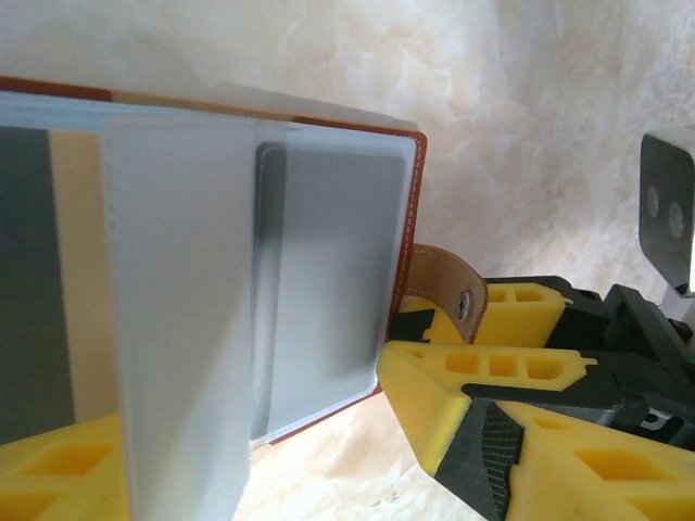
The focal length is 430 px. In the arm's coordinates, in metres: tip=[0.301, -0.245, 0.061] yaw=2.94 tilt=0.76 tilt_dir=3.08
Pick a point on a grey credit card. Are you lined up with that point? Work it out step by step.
Grey credit card: at (326, 282)
Going straight down, the gripper lands at: (258, 356)
Offset right in the picture ≈ 0.025 m
Offset up in the picture ≈ 0.014 m
Picture right, in the arm's axes = (cos(yaw), sin(yaw)) = (cos(2.94), sin(2.94)) = (-0.980, 0.200)
Picture up, in the arm's axes = (-sin(yaw), cos(yaw)) = (-0.200, -0.980)
Move = offset right × picture right + offset up × picture up = 0.025 × (-0.980, 0.200) + 0.014 × (-0.200, -0.980) = (-0.027, -0.009) m
New position = tip + move = (0.301, -0.245) + (-0.027, -0.009) = (0.274, -0.254) m
Length of the move = √((-0.027)² + (-0.009)²) = 0.028 m
Lined up (within 0.02 m)? 0.028 ≥ 0.02, so no
